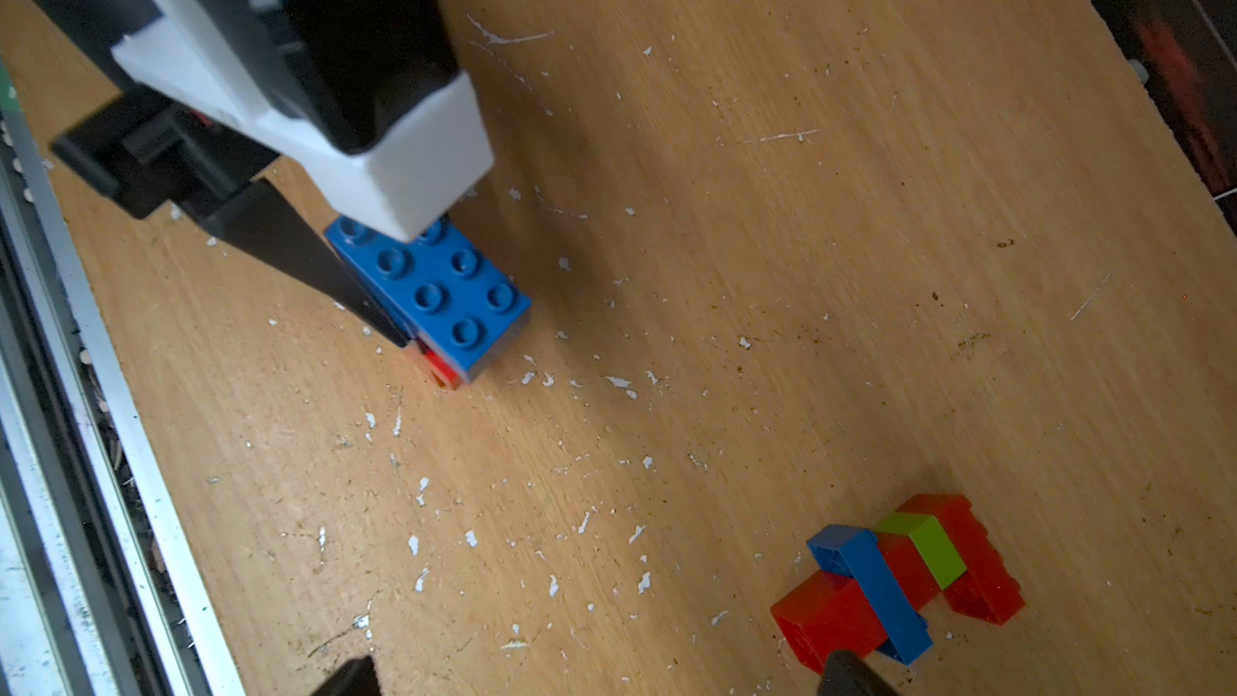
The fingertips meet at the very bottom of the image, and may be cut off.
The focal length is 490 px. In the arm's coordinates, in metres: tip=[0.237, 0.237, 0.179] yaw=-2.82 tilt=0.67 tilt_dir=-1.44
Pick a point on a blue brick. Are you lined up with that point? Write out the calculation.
Blue brick: pixel (843, 547)
Where the gripper would land if lowered vertically: (543, 569)
Offset right in the image ≈ 0.151 m
Offset up in the image ≈ 0.012 m
Image right, in the arm's axes = (cos(yaw), sin(yaw)) = (cos(-2.82), sin(-2.82)) = (-0.949, -0.316)
Image up, in the arm's axes = (-sin(yaw), cos(yaw)) = (0.316, -0.949)
Move = offset right × image right + offset up × image up = 0.151 × (-0.949, -0.316) + 0.012 × (0.316, -0.949) = (-0.140, -0.059) m
Target = tip + move = (0.237, 0.237) + (-0.140, -0.059) = (0.097, 0.178) m
Distance to move = √((-0.140)² + (-0.059)²) = 0.152 m
Lined up (within 0.02 m)? 0.152 ≥ 0.02, so no
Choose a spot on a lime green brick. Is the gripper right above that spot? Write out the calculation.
Lime green brick: pixel (916, 526)
Where the gripper would land if lowered vertically: (543, 569)
Offset right in the image ≈ 0.196 m
Offset up in the image ≈ 0.021 m
Image right, in the arm's axes = (cos(yaw), sin(yaw)) = (cos(-2.82), sin(-2.82)) = (-0.949, -0.316)
Image up, in the arm's axes = (-sin(yaw), cos(yaw)) = (0.316, -0.949)
Move = offset right × image right + offset up × image up = 0.196 × (-0.949, -0.316) + 0.021 × (0.316, -0.949) = (-0.179, -0.082) m
Target = tip + move = (0.237, 0.237) + (-0.179, -0.082) = (0.058, 0.155) m
Distance to move = √((-0.179)² + (-0.082)²) = 0.197 m
Lined up (within 0.02 m)? 0.197 ≥ 0.02, so no
